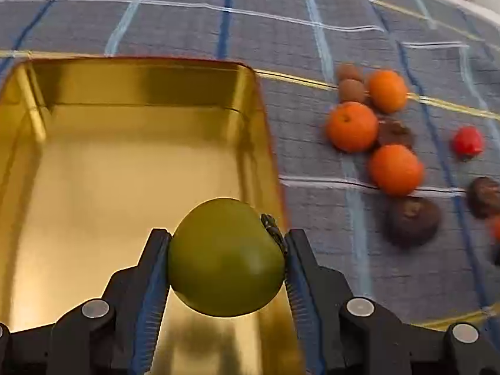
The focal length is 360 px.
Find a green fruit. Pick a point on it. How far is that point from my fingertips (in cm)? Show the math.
Where the fingertips would meet: pixel (228, 241), depth ~ 13.1 cm
Green fruit: pixel (225, 263), depth ~ 9.8 cm
Forward = object depth - fingertip depth = 9.8 - 13.1 = -3.3 cm
Right of the fingertips ~ -0.1 cm
Down from the fingertips ~ -0.2 cm
Distance = sqrt(forward**2 + right**2 + down**2) = sqrt((-3.3)**2 + (-0.1)**2 + (-0.2)**2) = 3.3 cm
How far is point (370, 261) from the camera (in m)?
0.224
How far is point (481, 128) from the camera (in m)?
0.330
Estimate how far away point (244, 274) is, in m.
0.098
